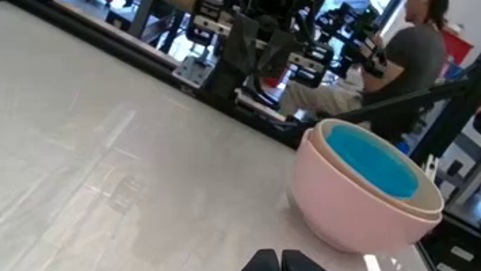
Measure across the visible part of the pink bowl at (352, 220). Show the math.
Physical size ≈ 14.8 cm
Opposite edges: (295, 170), (405, 246)
Size in pixels = √((405 - 295)² + (246 - 170)²) = 134 px
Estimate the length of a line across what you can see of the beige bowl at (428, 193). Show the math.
Physical size ≈ 17.2 cm
Opposite edges: (318, 124), (441, 211)
Size in pixels = √((441 - 318)² + (211 - 124)²) = 151 px
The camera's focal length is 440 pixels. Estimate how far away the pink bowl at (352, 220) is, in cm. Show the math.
Distance = focal length × physical size / size in pixels = 440 × 14.8 / 134 = 48.6 cm
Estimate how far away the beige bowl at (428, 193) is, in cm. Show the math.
Distance = focal length × physical size / size in pixels = 440 × 17.2 / 151 = 50.1 cm
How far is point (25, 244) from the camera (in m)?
0.304
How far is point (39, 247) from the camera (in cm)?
30.9
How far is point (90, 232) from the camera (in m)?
0.348
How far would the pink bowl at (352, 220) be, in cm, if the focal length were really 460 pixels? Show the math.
Distance = focal length × physical size / size in pixels = 460 × 14.8 / 134 = 50.8 cm
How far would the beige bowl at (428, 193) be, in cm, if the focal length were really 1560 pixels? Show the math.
Distance = focal length × physical size / size in pixels = 1560 × 17.2 / 151 = 177.7 cm
